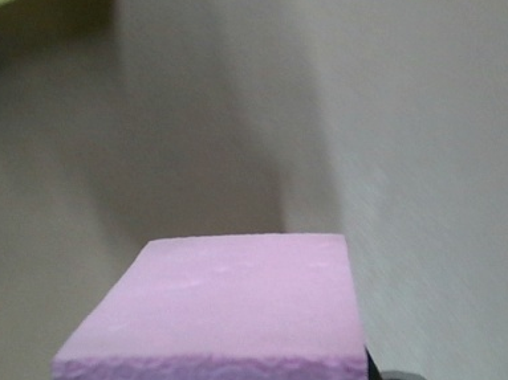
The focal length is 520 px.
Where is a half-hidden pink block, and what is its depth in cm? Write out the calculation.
Pixel: (220, 356)
Edge pixels: (60, 351), (364, 351)
Span in pixels = 364 - 60 = 304 px
Physical span ≈ 5.9 cm
Distance = focal length × physical span / span in pixels = 520 × 5.9 / 304 = 10.1 cm
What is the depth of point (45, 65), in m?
0.206
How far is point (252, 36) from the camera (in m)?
0.209
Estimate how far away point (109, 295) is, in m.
0.121
